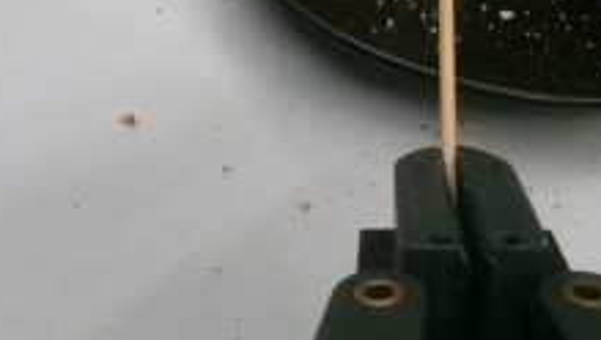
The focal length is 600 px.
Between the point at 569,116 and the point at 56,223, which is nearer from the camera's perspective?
the point at 56,223

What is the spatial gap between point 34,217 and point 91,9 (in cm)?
7.9

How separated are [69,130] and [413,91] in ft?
0.32

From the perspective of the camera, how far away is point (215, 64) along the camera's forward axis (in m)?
0.19

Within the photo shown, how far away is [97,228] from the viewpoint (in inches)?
5.98

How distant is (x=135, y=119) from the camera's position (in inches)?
6.84

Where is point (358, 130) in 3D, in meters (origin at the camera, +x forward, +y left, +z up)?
(0.173, -0.017, 0.012)

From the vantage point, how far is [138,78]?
0.18m

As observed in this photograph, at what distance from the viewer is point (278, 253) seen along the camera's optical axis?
148 mm

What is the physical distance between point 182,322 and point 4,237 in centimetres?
4.9

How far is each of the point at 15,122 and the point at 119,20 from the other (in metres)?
0.05

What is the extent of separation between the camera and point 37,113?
0.570 feet

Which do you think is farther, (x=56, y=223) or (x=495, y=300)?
(x=56, y=223)

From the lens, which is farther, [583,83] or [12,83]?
[12,83]

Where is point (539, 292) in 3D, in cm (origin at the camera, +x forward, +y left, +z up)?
(6.5, -2.7, -1.4)

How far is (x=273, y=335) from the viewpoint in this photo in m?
0.14

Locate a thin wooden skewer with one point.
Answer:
(443,12)

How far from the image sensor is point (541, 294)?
0.209ft
